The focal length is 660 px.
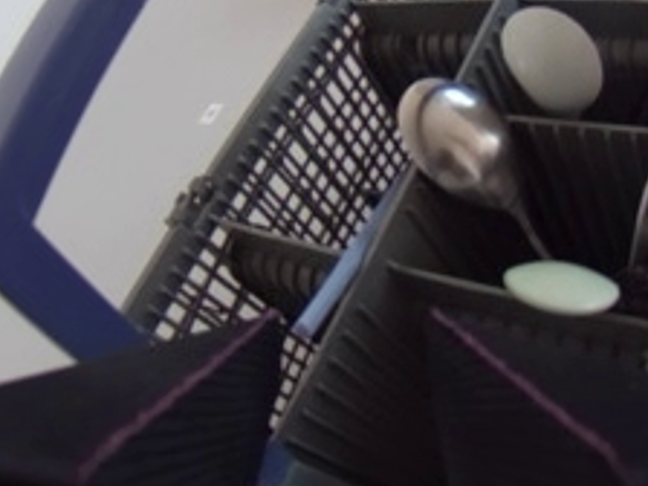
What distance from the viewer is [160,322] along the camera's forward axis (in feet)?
0.677

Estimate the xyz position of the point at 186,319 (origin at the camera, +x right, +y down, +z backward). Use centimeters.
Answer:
(-4.4, 2.5, -20.8)

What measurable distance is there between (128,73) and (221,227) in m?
0.403

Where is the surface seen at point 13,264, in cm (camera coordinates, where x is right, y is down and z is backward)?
(-4.6, 0.4, -8.9)

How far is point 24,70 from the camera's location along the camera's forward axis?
9.3 cm

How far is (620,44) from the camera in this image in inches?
7.90

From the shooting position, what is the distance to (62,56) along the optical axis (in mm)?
92

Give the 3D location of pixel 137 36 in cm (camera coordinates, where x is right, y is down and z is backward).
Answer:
(-18.6, -19.9, -60.4)

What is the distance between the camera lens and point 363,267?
0.173 m

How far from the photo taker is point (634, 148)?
6.25 inches

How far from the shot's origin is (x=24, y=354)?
0.417 m

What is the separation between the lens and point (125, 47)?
60.0cm

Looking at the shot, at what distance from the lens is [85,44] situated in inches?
3.73
